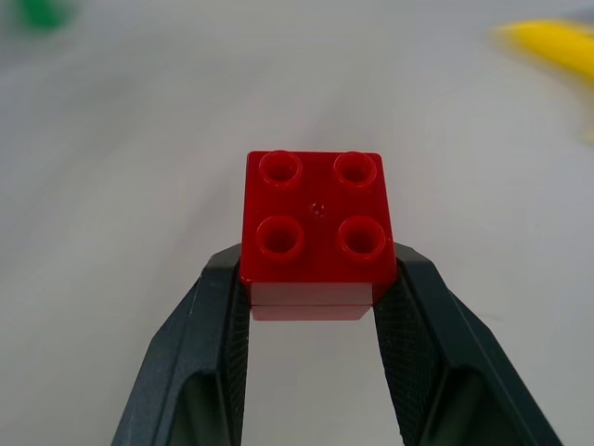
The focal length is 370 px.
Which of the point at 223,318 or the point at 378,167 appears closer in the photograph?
the point at 223,318

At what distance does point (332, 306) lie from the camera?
8.8 cm

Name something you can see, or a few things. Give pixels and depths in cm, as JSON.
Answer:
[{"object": "red cube", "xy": [316, 228], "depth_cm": 7.8}]

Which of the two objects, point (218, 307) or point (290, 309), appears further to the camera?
point (290, 309)

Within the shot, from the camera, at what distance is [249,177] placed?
0.083 metres

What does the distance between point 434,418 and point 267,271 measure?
40mm

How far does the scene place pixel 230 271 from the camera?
2.96 inches

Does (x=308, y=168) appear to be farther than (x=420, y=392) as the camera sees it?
Yes

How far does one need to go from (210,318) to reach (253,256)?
1.6 centimetres

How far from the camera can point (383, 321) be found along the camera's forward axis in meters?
0.083

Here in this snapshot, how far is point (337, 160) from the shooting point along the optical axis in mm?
84

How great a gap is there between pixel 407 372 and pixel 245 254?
0.128 ft

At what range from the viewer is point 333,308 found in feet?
0.292

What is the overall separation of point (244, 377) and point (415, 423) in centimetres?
3.4

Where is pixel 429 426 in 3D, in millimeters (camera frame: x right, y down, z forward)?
(25, 37, 64)

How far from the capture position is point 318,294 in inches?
3.14

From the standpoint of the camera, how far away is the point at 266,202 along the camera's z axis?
0.265ft

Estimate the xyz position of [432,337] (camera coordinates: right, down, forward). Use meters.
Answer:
(0.024, 0.020, 0.061)
